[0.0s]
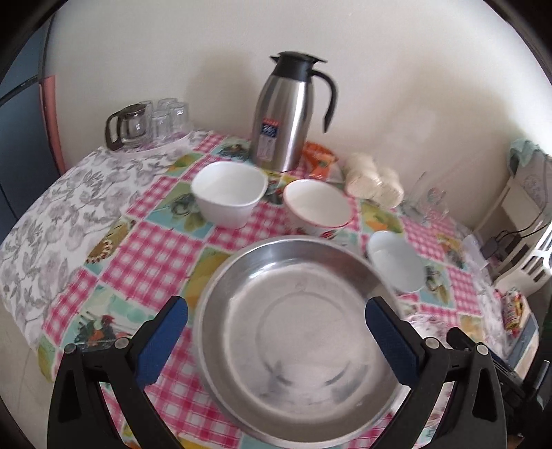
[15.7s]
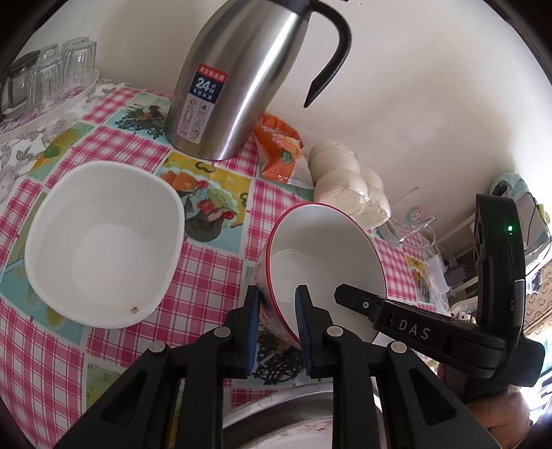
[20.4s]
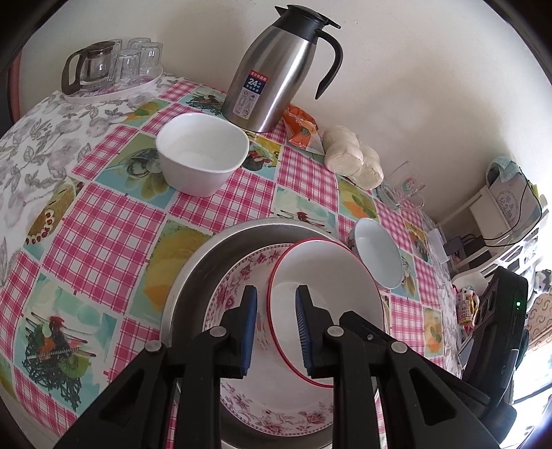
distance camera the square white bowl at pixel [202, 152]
28.1 centimetres
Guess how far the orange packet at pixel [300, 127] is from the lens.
38.6 centimetres
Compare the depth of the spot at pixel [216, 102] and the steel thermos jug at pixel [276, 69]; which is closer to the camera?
the steel thermos jug at pixel [276, 69]
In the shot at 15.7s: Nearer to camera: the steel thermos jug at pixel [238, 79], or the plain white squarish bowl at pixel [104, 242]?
the plain white squarish bowl
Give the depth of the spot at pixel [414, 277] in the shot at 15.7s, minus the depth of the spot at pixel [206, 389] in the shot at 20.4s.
34.3 centimetres
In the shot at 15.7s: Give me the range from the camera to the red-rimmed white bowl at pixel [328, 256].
19.0 centimetres
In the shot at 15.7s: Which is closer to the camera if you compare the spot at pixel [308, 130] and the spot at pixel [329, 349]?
the spot at pixel [329, 349]
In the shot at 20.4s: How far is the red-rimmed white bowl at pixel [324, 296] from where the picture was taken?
19.5 centimetres
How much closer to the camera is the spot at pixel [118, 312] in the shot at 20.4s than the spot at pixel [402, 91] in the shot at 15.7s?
13.4 centimetres
